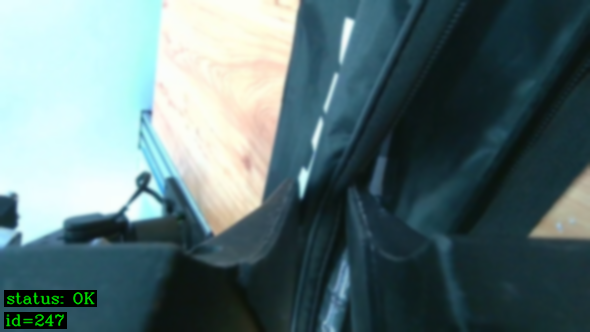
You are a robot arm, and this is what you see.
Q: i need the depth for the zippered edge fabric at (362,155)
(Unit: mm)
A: 118
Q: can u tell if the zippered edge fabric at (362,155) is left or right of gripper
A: right
